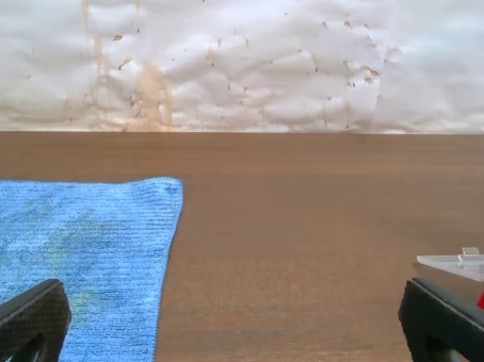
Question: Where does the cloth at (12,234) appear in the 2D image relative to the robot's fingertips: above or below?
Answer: above

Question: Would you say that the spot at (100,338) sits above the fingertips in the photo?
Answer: no

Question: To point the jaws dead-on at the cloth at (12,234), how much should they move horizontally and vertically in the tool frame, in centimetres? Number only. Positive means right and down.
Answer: -24.5, 15.0

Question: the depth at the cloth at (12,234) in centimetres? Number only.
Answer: 37.1

